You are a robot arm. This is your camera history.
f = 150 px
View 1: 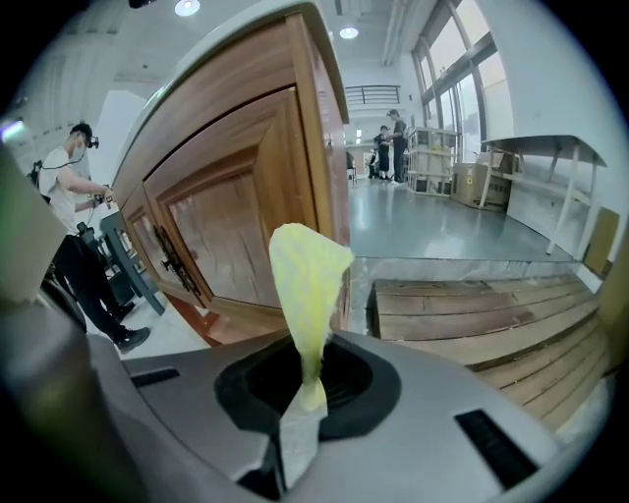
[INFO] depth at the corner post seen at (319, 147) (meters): 0.086
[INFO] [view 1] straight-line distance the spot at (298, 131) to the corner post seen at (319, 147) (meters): 0.019
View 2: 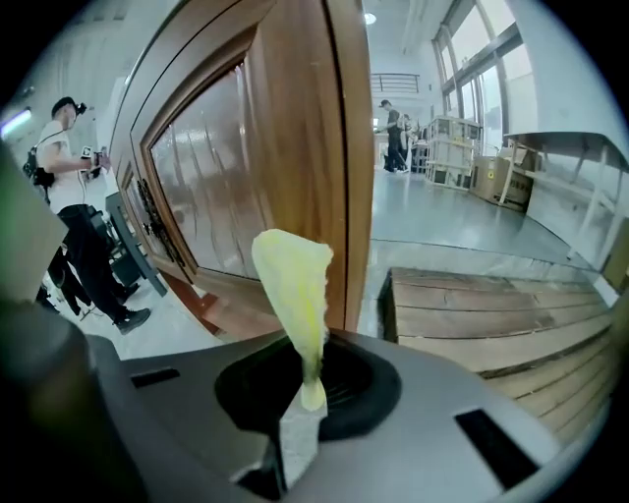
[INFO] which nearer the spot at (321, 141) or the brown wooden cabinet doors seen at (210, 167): spot at (321, 141)
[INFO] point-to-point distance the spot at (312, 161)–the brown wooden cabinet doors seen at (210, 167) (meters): 0.088
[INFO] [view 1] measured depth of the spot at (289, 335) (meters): 0.089
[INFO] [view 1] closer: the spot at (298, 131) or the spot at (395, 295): spot at (298, 131)
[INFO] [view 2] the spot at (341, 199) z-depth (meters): 0.072
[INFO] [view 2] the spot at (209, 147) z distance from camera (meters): 0.084
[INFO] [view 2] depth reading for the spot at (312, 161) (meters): 0.066
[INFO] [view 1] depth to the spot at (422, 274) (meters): 0.520
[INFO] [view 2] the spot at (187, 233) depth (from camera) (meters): 0.156
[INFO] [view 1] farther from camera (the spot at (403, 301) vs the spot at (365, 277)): spot at (365, 277)
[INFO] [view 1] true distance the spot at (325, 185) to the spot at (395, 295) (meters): 0.529
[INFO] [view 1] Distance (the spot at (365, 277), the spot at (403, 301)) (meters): 0.179
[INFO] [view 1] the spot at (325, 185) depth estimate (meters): 0.098
